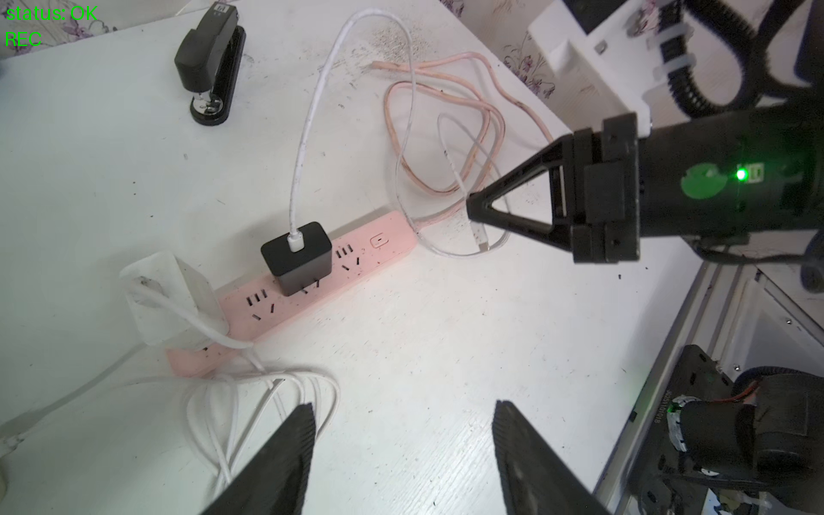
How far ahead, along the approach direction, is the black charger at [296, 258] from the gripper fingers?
Approx. 13.0 centimeters
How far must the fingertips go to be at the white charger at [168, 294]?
Approx. 17.9 centimeters
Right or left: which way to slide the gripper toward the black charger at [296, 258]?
Left
